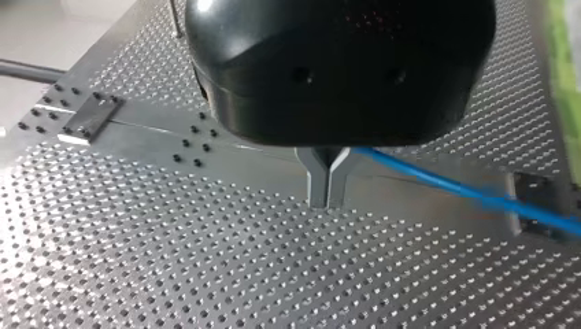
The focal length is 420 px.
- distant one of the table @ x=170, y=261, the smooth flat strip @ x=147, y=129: the smooth flat strip
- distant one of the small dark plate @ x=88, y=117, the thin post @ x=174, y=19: the thin post
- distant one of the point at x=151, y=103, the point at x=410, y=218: the point at x=151, y=103
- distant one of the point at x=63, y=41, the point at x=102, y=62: the point at x=63, y=41
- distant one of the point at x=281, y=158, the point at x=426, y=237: the point at x=281, y=158
